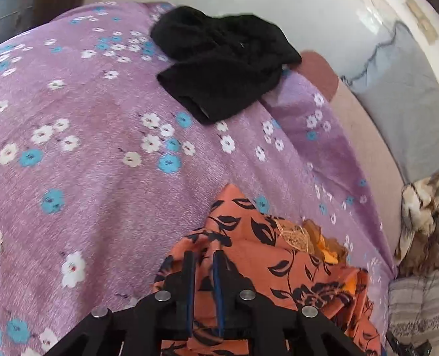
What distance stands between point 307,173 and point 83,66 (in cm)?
42.5

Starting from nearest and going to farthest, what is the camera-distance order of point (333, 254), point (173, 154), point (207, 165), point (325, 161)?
point (173, 154)
point (207, 165)
point (333, 254)
point (325, 161)

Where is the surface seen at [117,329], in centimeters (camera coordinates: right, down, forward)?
(-3.8, 5.6, 5.3)

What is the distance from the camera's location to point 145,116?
0.228 metres

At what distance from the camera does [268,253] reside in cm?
17.4

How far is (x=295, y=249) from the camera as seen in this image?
0.735ft

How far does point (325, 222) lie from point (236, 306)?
350mm

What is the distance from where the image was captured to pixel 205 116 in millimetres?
289

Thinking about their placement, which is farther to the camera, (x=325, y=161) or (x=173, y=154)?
(x=325, y=161)

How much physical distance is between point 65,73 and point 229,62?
0.817 feet

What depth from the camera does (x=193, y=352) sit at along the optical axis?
0.309 feet

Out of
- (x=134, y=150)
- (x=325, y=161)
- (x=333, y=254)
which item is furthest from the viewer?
(x=325, y=161)

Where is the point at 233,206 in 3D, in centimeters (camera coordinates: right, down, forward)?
(1.4, 2.8, 19.6)

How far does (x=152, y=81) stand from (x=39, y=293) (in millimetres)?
293

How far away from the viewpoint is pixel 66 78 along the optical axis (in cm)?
18.9

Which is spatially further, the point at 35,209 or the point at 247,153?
the point at 247,153

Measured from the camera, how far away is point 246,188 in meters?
0.268

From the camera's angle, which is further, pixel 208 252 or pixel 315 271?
pixel 315 271

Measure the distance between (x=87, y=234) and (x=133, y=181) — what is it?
0.221ft

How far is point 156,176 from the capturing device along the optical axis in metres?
0.198

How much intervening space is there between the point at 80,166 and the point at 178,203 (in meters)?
0.103

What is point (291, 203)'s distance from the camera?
313 millimetres

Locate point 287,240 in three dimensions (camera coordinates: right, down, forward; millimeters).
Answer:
(83, 73, 226)
